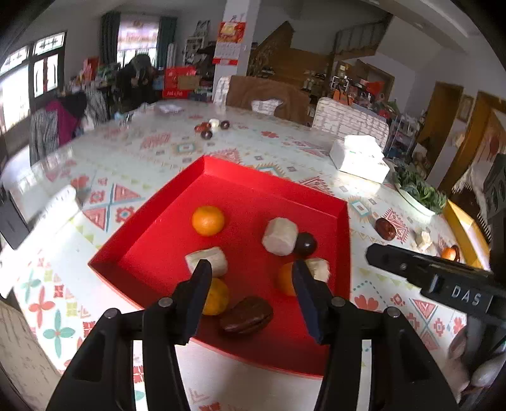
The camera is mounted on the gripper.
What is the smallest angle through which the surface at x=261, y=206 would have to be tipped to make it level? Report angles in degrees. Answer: 1°
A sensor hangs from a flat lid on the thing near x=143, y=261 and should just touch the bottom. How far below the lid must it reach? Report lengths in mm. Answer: 28 mm
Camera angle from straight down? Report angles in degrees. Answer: 49°
